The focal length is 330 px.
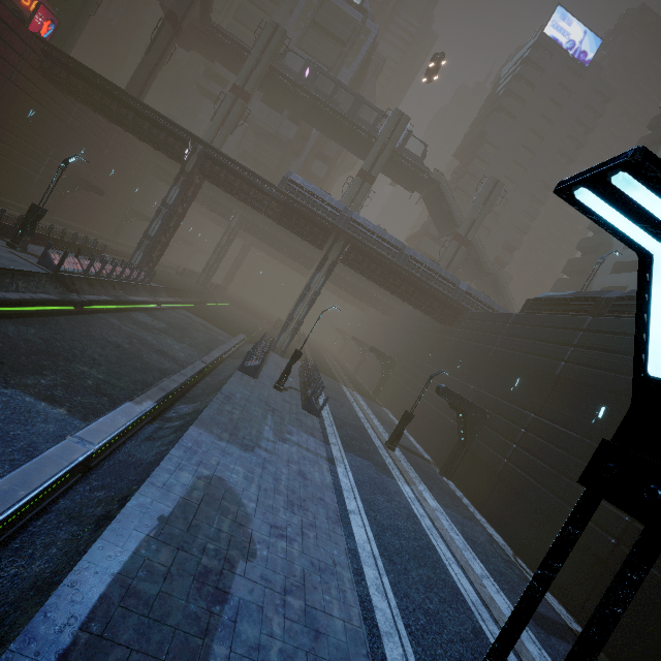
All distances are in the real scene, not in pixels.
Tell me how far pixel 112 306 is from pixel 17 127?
19794 millimetres

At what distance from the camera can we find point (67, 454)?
22.3ft

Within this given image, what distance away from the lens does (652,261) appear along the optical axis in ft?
4.62

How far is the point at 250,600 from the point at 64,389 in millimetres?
8535

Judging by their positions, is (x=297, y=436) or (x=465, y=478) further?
(x=465, y=478)

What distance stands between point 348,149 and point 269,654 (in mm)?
49076

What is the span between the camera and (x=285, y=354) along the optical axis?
31.7 m

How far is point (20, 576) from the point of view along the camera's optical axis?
483cm

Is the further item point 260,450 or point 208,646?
point 260,450

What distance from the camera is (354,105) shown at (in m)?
39.7

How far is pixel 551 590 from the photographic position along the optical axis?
12.9 meters

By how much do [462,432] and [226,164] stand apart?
26386mm

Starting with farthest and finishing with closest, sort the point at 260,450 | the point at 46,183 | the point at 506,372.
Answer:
the point at 46,183, the point at 506,372, the point at 260,450

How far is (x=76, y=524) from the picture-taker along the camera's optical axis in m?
5.98

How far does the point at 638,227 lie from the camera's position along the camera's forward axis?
1.32m

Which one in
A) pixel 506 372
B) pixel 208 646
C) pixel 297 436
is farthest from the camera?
pixel 506 372

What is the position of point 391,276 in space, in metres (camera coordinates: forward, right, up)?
(29.05, 5.40, 4.77)

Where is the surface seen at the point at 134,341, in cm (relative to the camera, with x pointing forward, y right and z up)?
(1688, -999, -55)

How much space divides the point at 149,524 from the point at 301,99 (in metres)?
46.0

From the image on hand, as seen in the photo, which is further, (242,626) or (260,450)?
(260,450)

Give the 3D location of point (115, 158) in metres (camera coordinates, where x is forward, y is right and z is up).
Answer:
(37.53, -24.45, 19.53)

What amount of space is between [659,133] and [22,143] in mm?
66924

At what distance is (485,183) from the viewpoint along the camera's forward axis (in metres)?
40.4
